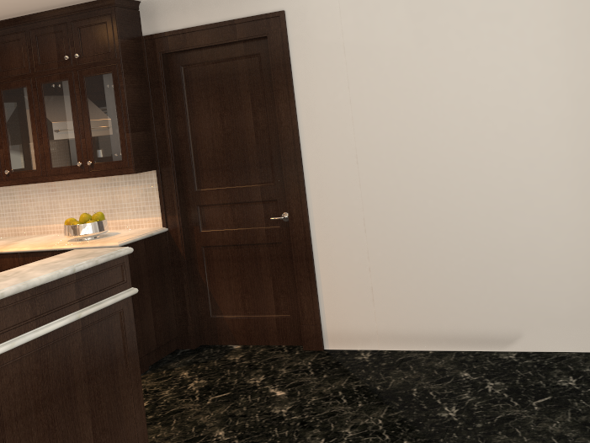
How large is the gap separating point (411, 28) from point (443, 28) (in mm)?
197

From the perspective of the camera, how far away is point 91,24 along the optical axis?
5.16 meters

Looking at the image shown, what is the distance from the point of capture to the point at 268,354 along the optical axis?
526 centimetres

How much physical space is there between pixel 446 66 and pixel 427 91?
0.63 feet

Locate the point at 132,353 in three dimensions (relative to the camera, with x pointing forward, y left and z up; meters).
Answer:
(3.38, 0.72, -0.58)

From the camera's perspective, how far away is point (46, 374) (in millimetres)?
2880

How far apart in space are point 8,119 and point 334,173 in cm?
255

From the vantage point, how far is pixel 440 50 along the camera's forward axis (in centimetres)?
459

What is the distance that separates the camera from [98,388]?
316cm

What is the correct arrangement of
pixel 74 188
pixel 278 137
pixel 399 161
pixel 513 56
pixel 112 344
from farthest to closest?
pixel 74 188, pixel 278 137, pixel 399 161, pixel 513 56, pixel 112 344

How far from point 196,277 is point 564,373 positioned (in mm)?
2628

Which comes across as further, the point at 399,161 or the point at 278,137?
the point at 278,137

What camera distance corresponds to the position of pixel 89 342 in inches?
123

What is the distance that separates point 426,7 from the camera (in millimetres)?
4582

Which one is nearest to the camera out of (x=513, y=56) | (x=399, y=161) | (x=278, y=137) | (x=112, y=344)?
(x=112, y=344)

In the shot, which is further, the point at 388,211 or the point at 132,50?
the point at 132,50

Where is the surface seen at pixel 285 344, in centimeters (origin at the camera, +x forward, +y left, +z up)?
(542, 7, -86)

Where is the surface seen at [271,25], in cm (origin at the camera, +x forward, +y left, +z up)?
(498, 16, 134)

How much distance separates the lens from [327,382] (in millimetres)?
4582

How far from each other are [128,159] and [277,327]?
5.23ft

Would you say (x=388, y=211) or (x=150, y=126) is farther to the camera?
(x=150, y=126)

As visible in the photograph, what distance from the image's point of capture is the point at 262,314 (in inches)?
215

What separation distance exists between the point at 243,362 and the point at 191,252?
94 centimetres
